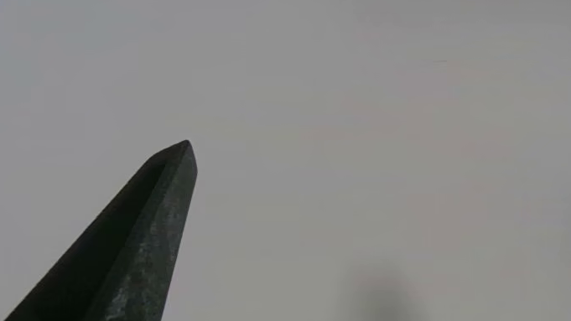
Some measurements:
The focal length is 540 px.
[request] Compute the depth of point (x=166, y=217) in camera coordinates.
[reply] Estimated at 10.7 cm.
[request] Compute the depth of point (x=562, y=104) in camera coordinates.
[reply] Estimated at 27.1 cm.
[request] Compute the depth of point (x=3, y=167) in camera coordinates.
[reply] Estimated at 26.2 cm.
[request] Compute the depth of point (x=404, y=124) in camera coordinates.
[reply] Estimated at 26.8 cm.
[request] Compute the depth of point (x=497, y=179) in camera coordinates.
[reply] Estimated at 23.7 cm.
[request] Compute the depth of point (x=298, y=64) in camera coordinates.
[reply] Estimated at 30.8 cm.
